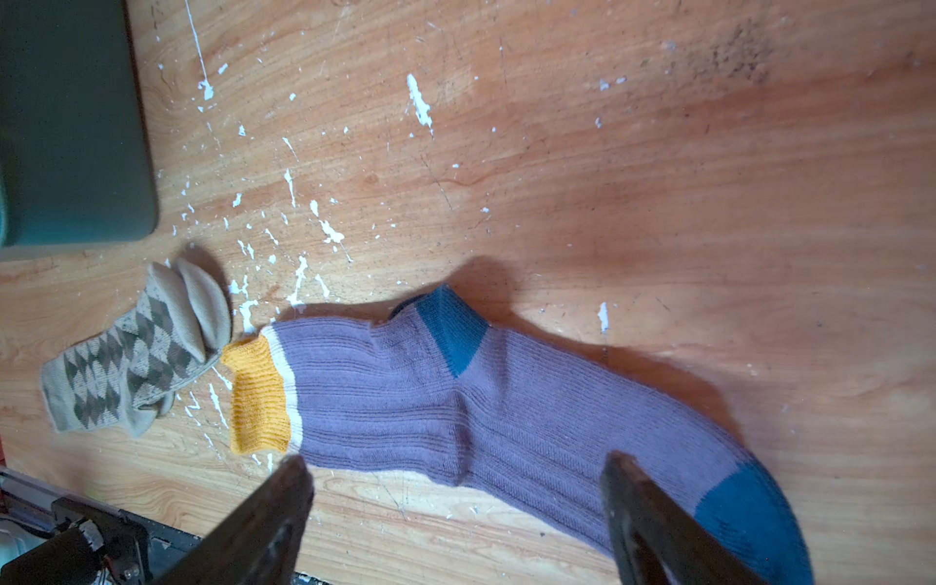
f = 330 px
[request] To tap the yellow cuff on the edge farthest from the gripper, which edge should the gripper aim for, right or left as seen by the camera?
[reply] Left
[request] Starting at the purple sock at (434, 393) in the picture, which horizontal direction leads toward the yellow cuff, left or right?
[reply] Left
